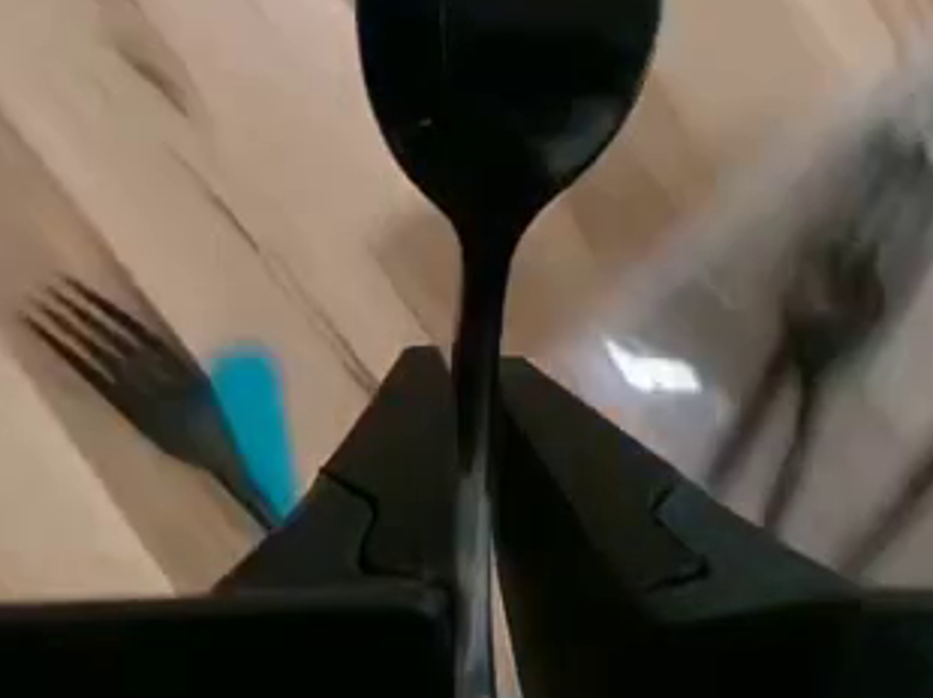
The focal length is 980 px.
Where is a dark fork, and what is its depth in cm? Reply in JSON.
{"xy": [133, 365], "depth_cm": 26.5}
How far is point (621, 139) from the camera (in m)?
0.240
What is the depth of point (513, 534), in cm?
8.5
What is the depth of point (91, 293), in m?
0.265
